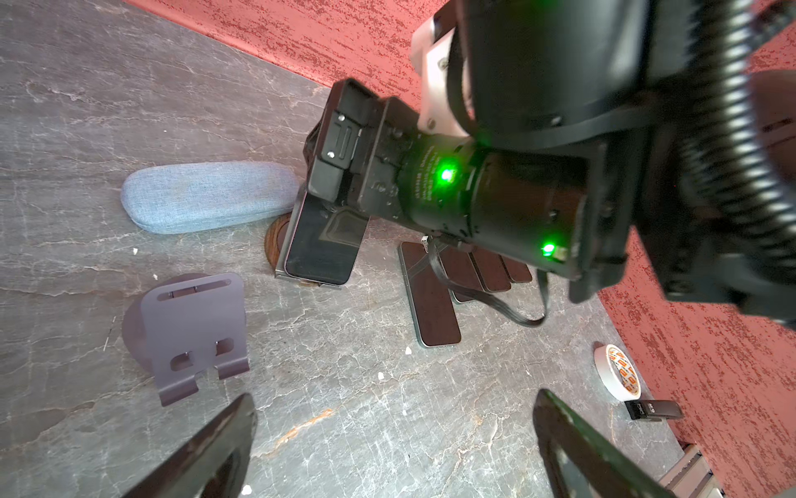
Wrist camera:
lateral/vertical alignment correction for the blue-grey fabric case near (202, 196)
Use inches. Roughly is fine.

left 7, up 0

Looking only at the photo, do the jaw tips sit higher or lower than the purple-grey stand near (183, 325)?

Lower

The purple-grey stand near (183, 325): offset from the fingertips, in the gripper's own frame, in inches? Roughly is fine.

left 6, down 2, forward 4

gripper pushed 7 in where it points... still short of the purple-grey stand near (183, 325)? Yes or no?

No

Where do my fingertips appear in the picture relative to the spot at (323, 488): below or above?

Above

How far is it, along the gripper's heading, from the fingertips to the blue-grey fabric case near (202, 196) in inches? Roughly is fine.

8

